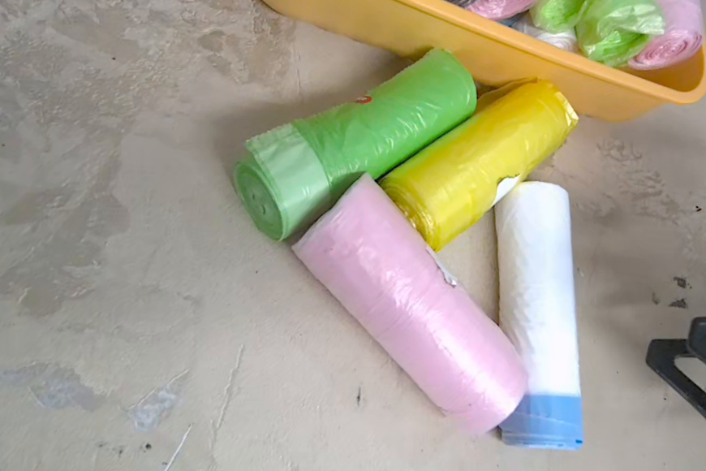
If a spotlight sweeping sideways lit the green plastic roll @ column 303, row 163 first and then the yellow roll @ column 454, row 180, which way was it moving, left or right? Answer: Right
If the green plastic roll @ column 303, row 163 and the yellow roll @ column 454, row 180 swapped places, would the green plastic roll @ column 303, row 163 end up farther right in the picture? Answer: Yes
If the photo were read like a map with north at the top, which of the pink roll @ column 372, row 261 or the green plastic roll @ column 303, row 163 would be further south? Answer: The pink roll
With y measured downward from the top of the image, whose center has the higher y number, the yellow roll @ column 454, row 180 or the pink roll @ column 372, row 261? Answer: The pink roll
